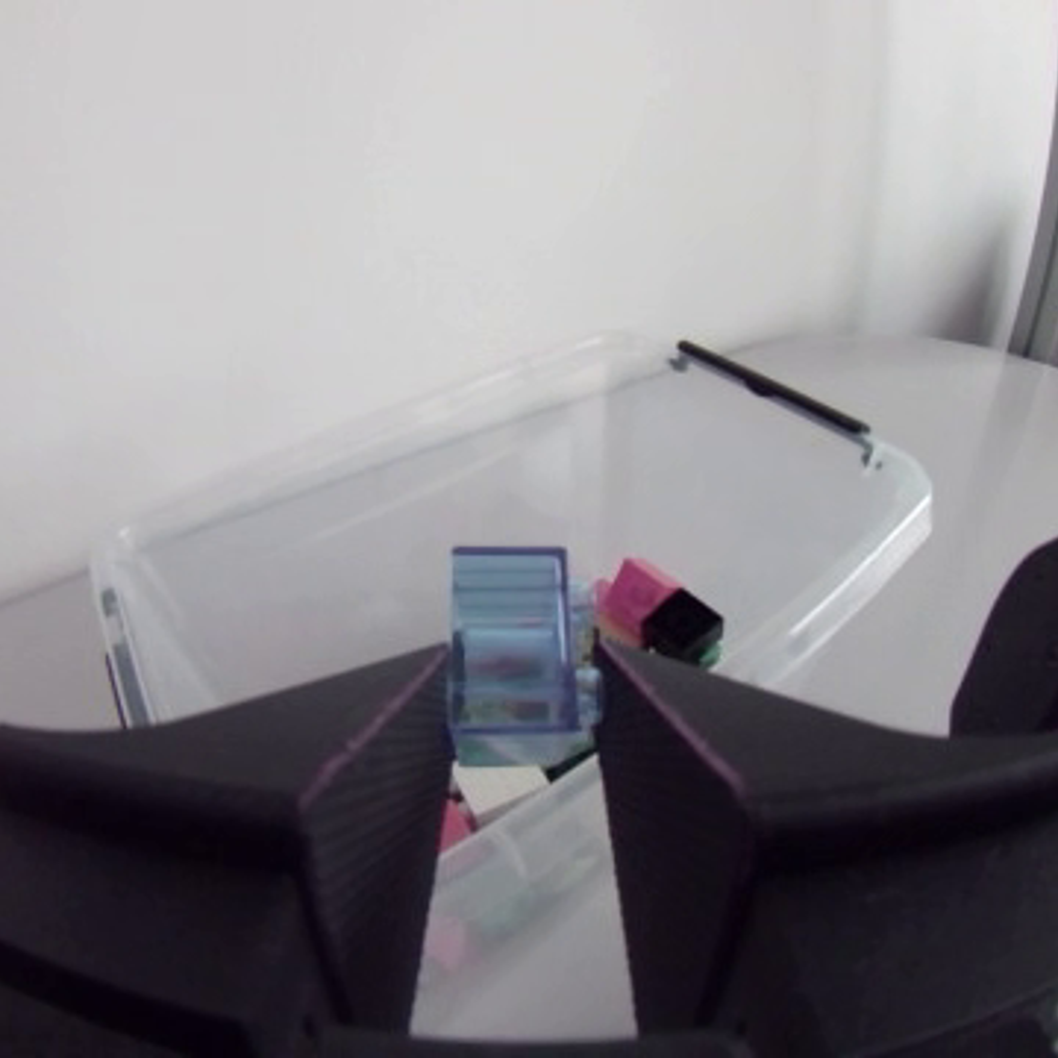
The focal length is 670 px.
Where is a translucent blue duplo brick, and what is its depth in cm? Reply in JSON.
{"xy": [515, 636], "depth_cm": 10.3}
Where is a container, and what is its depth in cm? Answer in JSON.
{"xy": [792, 483], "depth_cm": 28.2}
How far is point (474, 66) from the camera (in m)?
0.440
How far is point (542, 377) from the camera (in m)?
0.320
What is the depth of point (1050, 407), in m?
0.617
